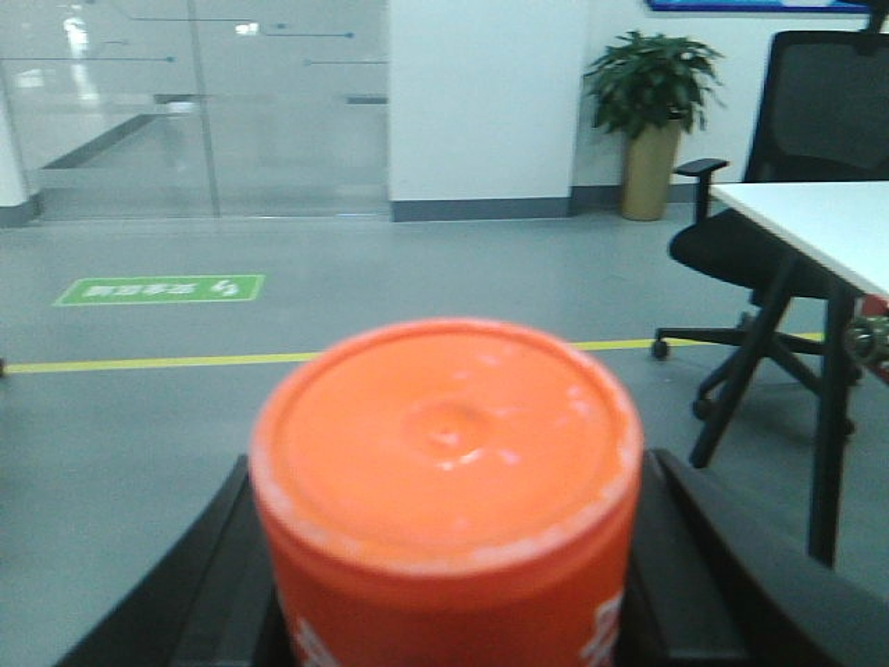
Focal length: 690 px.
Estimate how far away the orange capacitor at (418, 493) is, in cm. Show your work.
Real size ≈ 4.2 cm
Opposite edges: (254, 493), (639, 493)
Size in the image = 639 - 254 = 385 px
Depth = focal length * real size / size in the image = 690 * 4.2 / 385 = 7.5 cm
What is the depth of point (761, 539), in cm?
8.1
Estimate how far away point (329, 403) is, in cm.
8.6
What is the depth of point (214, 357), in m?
2.27
